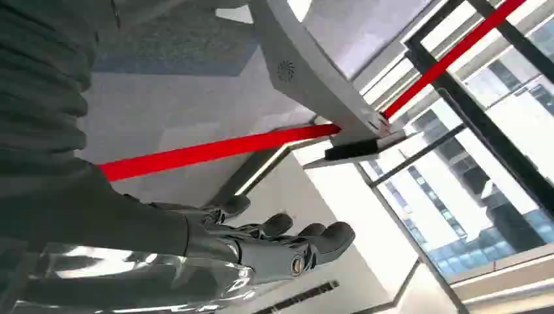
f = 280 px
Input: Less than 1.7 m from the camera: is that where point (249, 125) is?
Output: nope
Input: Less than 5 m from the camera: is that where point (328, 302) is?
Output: yep
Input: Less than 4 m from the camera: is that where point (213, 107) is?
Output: yep
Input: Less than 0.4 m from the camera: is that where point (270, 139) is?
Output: nope
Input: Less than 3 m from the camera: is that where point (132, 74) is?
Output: yep
